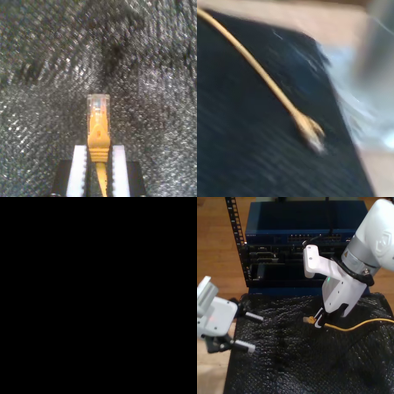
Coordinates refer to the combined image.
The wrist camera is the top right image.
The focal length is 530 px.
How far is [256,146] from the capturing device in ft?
1.505

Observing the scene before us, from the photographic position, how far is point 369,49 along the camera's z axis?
0.609 metres

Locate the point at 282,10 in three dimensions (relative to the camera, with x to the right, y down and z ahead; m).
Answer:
(-0.018, -0.129, 0.780)

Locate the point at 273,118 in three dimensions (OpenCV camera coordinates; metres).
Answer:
(-0.020, 0.018, 0.492)

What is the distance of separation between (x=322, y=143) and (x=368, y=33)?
17.8 centimetres

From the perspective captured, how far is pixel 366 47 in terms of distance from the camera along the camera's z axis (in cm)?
61.4

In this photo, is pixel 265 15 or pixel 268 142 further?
pixel 265 15

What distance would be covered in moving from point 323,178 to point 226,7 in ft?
1.227

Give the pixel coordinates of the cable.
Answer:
[241,49]

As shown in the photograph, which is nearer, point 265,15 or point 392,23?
point 392,23

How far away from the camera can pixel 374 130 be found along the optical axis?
62.3cm

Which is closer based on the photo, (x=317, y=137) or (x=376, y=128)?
(x=317, y=137)

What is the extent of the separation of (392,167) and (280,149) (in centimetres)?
17.6

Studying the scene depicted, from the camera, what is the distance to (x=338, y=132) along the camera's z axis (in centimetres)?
50.0

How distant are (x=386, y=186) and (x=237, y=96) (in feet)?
0.615

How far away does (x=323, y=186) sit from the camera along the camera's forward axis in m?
0.445

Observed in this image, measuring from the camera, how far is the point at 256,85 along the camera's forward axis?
52.3 cm

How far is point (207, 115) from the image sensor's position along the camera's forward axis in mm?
474
